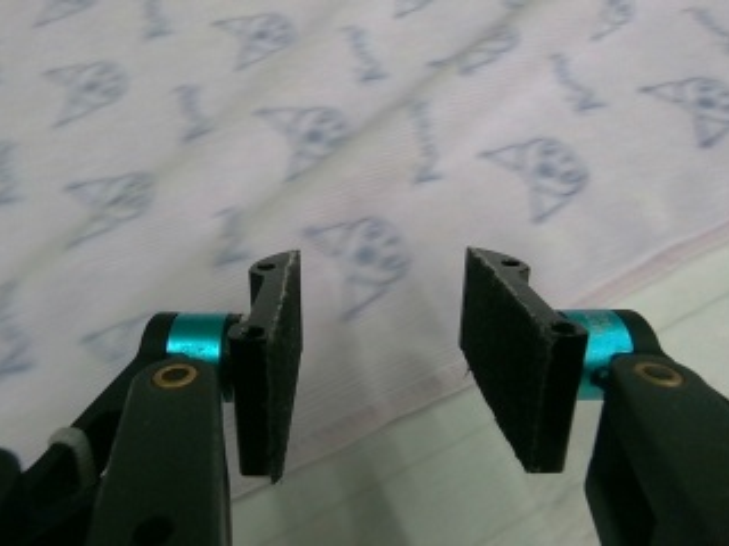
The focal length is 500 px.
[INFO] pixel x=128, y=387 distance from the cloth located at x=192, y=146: 10 centimetres
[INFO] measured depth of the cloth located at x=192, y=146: 15 centimetres
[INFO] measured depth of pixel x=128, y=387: 7 centimetres
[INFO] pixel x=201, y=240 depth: 13 centimetres
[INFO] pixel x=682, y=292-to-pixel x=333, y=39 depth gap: 4 centimetres
